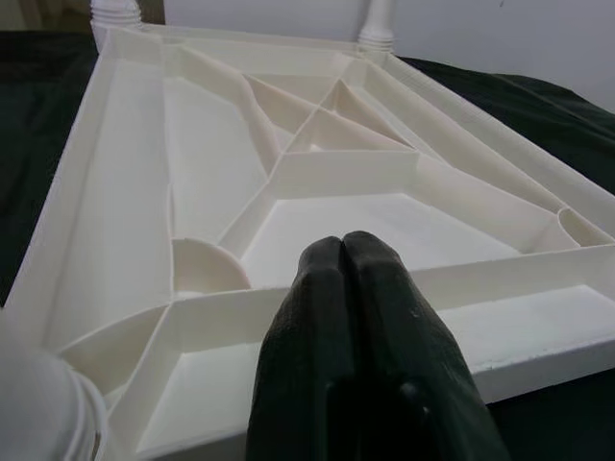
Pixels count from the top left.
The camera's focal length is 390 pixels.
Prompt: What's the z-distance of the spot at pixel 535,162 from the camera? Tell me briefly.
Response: Looking through the camera, the spot at pixel 535,162 is about 24.8 centimeters away.

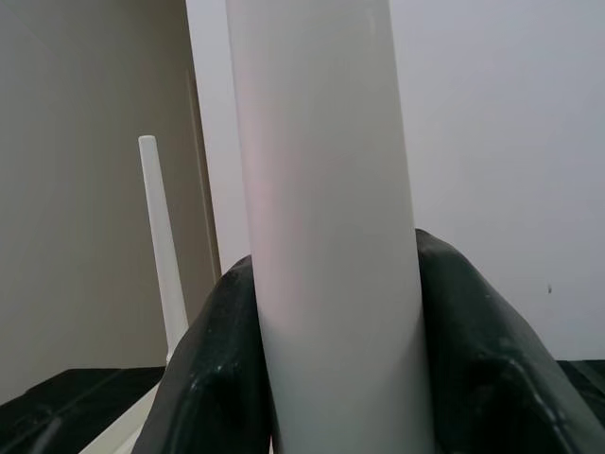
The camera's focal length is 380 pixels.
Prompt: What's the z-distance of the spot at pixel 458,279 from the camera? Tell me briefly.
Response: Looking through the camera, the spot at pixel 458,279 is about 6.5 centimeters away.

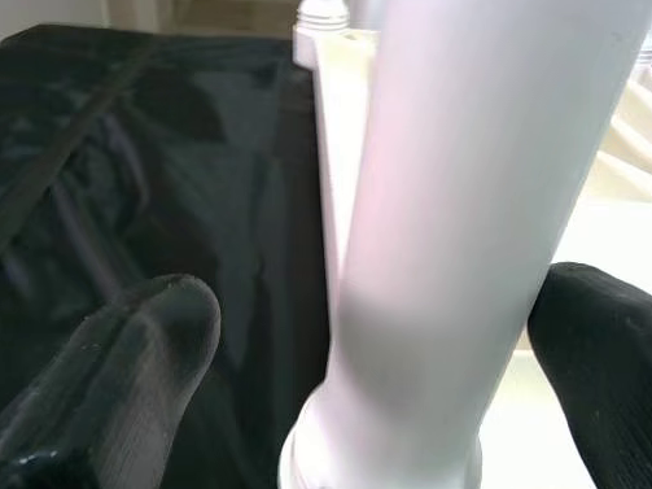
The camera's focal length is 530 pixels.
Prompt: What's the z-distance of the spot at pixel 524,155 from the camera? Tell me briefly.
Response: Looking through the camera, the spot at pixel 524,155 is about 7.2 centimeters away.

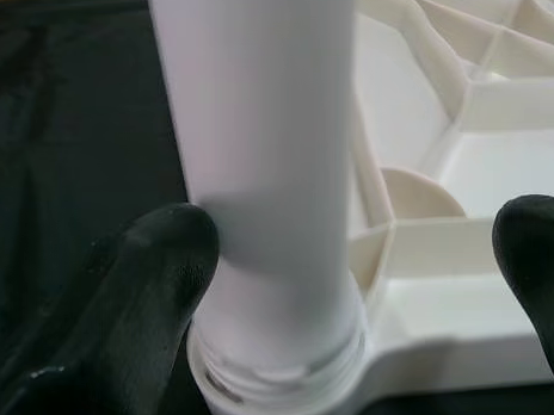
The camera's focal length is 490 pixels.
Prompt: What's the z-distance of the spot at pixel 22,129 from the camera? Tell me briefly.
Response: Looking through the camera, the spot at pixel 22,129 is about 28.3 centimeters away.

